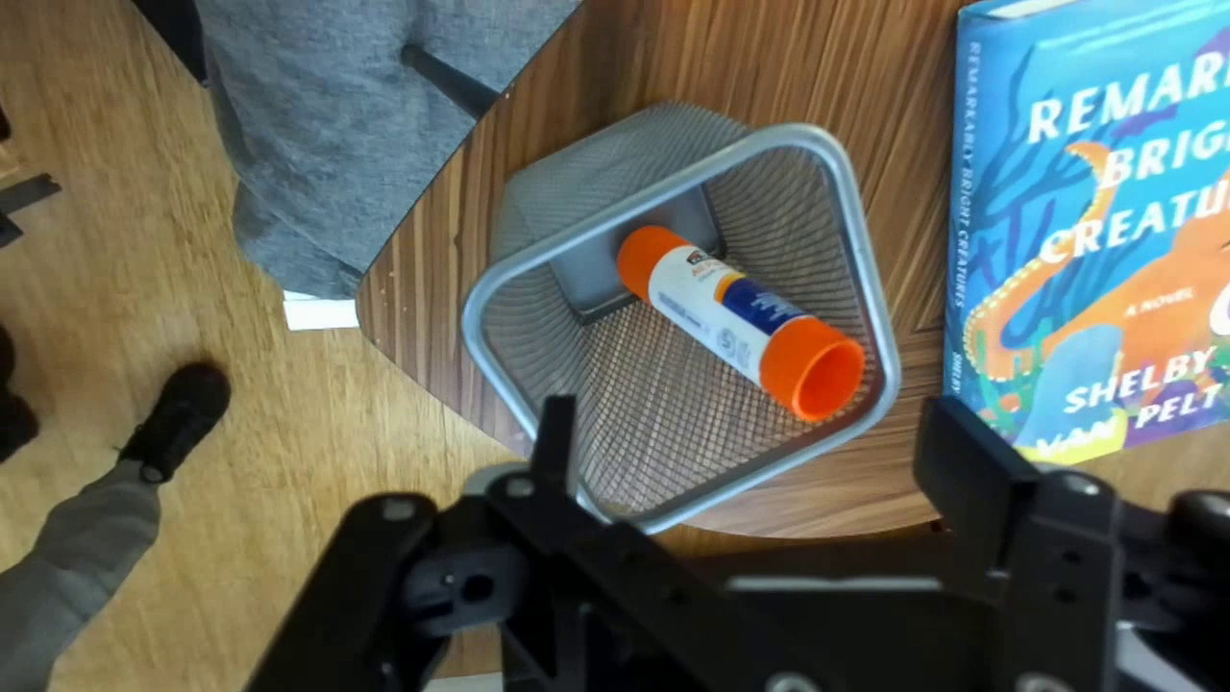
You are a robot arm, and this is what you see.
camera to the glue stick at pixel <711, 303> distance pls 22.9 centimetres
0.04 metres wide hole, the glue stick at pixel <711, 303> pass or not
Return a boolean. true
